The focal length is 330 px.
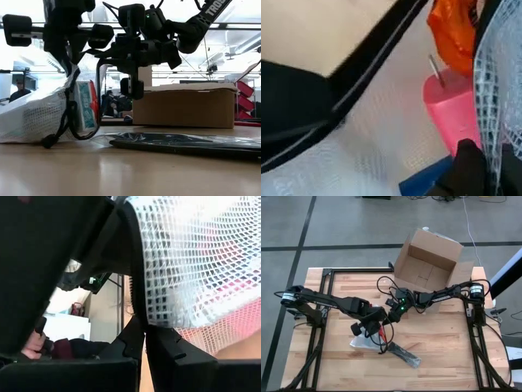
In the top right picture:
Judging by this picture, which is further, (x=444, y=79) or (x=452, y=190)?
(x=444, y=79)

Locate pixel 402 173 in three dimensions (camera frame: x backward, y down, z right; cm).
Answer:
(-23.3, 5.3, 0.9)

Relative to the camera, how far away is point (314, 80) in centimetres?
8.5

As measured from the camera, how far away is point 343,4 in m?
0.23

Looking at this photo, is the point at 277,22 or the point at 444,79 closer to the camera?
the point at 444,79

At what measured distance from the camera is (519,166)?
8.0 centimetres

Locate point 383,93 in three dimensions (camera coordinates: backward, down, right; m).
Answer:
(-0.229, -0.003, -0.005)

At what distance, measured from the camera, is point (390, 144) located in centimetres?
23.3

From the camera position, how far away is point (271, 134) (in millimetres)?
81

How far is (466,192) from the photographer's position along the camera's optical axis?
69 mm

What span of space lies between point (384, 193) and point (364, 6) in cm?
13.0

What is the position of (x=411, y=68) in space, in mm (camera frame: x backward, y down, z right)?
(-220, -19, 14)

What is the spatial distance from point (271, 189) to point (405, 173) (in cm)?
10.9

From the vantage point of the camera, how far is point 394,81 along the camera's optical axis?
225 mm

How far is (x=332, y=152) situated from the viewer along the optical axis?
0.821ft

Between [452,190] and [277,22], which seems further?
[277,22]

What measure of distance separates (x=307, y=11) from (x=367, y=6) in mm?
44

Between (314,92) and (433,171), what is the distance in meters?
0.15

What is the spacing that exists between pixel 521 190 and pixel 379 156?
0.17 m

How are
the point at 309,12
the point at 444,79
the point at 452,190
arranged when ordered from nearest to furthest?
1. the point at 452,190
2. the point at 444,79
3. the point at 309,12

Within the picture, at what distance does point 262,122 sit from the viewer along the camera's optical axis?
0.08 meters

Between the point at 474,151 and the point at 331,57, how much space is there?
0.17 meters

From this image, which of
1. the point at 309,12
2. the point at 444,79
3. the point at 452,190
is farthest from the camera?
the point at 309,12
